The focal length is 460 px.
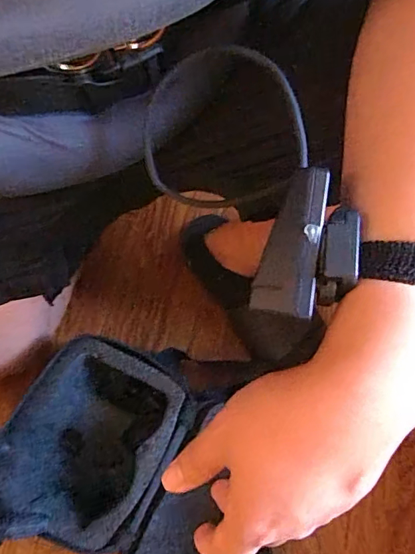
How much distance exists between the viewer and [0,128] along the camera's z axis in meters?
0.30

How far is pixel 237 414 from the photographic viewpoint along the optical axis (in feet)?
0.73

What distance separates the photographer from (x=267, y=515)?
210 millimetres

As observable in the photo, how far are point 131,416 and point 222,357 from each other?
13.7 centimetres

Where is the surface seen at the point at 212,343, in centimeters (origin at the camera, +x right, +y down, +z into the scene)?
(0.7, 9.0, 62.6)

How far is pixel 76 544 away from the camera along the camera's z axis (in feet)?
1.48

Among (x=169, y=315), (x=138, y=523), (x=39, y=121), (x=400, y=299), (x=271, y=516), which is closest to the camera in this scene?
(x=400, y=299)

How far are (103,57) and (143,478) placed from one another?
0.38 meters

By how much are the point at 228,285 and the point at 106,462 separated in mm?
273

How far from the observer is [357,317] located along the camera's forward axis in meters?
0.19

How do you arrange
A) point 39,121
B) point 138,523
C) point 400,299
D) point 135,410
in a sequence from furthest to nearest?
1. point 135,410
2. point 138,523
3. point 39,121
4. point 400,299

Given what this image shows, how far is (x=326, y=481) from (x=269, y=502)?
27 mm

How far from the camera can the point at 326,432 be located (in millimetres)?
191

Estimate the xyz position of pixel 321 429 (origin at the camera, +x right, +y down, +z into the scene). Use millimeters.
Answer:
(48, 64, 192)

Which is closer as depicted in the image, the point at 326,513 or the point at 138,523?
the point at 326,513

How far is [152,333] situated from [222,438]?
43.0cm

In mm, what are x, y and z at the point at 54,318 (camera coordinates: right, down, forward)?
(-185, 51, 574)

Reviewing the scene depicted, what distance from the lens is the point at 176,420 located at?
486mm

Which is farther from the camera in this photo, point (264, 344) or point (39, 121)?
point (264, 344)

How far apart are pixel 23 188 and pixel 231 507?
0.25m

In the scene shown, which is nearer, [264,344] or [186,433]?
[186,433]

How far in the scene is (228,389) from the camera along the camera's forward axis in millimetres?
589

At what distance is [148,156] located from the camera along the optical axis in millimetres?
288
